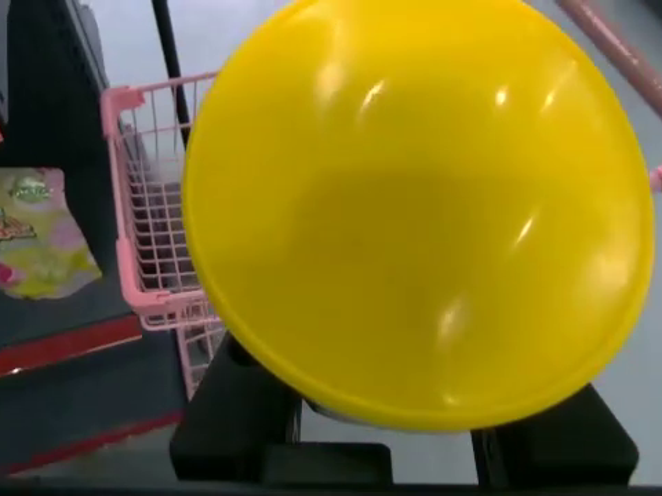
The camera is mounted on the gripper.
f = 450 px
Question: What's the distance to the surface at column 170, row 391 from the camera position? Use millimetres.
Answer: 982 mm.

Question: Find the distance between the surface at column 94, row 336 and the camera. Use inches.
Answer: 25.1 in.

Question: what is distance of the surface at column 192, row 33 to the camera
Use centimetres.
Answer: Approximately 167.6 cm.

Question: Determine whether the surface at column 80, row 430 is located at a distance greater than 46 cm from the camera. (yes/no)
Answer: yes

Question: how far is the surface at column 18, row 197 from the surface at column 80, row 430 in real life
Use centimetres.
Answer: About 62.1 cm apart.

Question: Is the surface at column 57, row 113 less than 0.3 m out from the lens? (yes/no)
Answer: no

